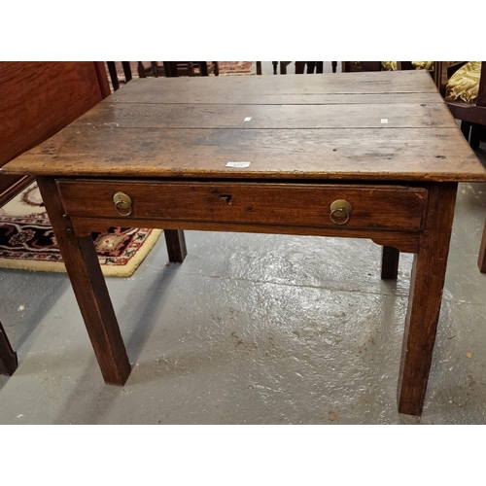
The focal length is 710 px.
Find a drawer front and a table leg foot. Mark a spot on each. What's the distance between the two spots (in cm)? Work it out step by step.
Drawer front: at (250, 202), depth ≈ 155.4 cm
Table leg foot: at (425, 297), depth ≈ 158.9 cm
Offset in the image plane ≈ 44.4 cm
Depth offset = 158.9 − 155.4 = 3.5 cm
Distance = √(offset in the image plane² + depth offset²) = √(44.4² + 3.5²) = 44.5 cm
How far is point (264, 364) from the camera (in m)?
1.962
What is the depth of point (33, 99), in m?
2.131
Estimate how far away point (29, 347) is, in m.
2.085
